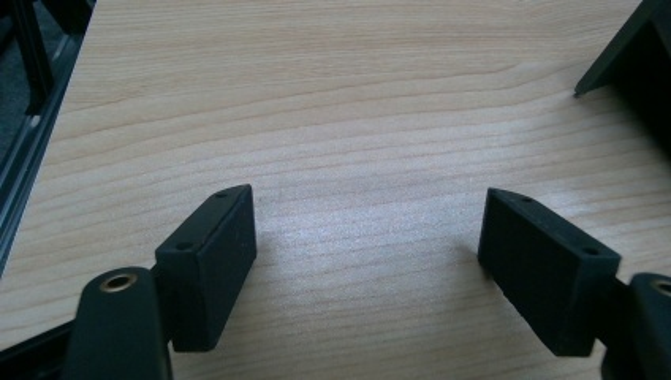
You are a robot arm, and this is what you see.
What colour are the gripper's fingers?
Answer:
The gripper's fingers are black.
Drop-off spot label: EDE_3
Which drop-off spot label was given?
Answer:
The drop-off spot label is EDE_3.
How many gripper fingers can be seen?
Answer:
There are two gripper fingers in view.
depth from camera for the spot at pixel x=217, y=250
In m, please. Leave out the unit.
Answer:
0.072
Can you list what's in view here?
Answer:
Two gripper fingers, a wood-grain surface, a dark angled object, dark framing at the left
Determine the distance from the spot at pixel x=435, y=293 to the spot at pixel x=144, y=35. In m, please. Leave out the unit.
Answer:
0.165
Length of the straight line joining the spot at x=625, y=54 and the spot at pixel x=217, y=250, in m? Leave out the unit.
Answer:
0.153
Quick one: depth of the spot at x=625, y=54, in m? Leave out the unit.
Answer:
0.124
